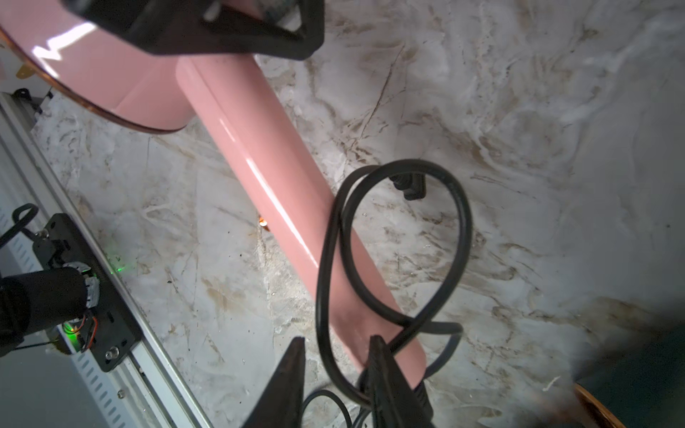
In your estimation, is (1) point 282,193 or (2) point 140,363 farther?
(2) point 140,363

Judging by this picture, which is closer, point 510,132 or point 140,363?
point 510,132

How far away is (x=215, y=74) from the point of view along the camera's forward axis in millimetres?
92

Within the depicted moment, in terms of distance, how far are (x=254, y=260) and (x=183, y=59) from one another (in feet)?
0.668

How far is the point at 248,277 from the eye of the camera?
0.871 ft

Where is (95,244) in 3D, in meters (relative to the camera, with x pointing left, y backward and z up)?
(0.319, -0.316, -0.040)

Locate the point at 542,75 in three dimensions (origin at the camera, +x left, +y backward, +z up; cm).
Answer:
(-17.4, -20.3, 10.8)

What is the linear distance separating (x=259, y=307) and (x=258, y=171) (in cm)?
20.5

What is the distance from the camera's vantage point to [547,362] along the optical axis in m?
0.202

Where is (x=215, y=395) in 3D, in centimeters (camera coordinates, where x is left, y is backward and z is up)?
(14.0, -27.4, -19.6)

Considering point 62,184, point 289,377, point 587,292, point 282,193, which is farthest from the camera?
point 62,184

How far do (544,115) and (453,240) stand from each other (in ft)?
0.404

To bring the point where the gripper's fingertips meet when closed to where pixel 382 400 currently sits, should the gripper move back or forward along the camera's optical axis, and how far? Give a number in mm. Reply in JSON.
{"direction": "back", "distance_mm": 24}

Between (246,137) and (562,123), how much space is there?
250 millimetres

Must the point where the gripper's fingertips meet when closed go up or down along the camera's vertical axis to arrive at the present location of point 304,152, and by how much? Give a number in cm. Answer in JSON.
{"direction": "up", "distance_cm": 7.5}

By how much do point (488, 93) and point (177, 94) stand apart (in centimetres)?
23.6

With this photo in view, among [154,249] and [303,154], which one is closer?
[303,154]

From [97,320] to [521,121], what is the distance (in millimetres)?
509

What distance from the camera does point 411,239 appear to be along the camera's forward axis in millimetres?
227

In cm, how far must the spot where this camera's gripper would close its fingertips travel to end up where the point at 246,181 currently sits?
7.5

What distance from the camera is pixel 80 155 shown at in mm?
323

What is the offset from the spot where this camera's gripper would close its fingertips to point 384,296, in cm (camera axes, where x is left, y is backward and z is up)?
(-2.2, -1.7, 1.4)

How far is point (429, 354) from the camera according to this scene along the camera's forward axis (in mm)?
223

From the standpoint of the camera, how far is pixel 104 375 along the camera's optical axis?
1.012ft

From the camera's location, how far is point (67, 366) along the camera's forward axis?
323 mm

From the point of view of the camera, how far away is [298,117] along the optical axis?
25.3 centimetres

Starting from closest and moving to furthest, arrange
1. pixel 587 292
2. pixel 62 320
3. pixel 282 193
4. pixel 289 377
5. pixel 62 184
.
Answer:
pixel 289 377 < pixel 282 193 < pixel 587 292 < pixel 62 320 < pixel 62 184
